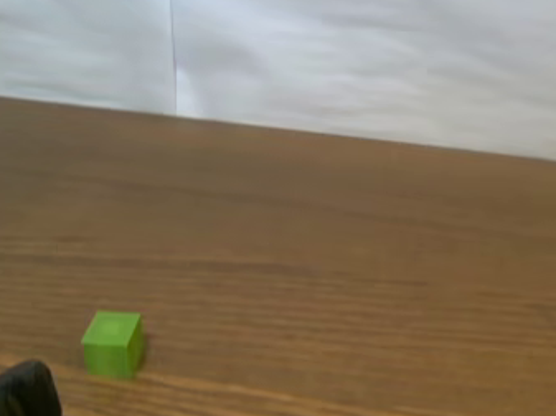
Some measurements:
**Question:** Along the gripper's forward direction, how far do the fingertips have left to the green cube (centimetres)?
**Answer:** 16.1

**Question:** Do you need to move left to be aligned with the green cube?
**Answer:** Yes.

